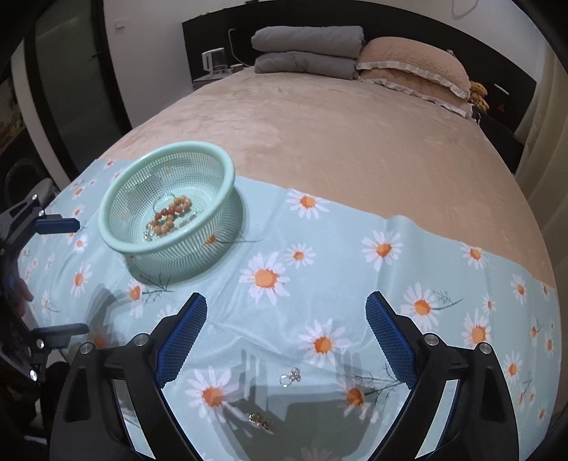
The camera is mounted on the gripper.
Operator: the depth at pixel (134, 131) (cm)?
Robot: About 61.5 centimetres from the camera.
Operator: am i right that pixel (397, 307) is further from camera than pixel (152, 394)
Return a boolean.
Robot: true
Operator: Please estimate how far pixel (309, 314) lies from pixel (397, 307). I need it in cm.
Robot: About 10.3 centimetres, straight-line.
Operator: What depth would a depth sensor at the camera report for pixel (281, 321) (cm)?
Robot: 22.8 centimetres or so.
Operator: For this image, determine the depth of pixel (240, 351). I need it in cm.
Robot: Around 20.8 centimetres.
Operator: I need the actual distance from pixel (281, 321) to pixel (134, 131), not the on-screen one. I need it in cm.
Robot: approx 84.3 centimetres
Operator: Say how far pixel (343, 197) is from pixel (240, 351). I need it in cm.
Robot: About 26.3 centimetres apart.
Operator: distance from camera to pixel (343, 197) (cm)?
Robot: 33.2 centimetres from the camera.
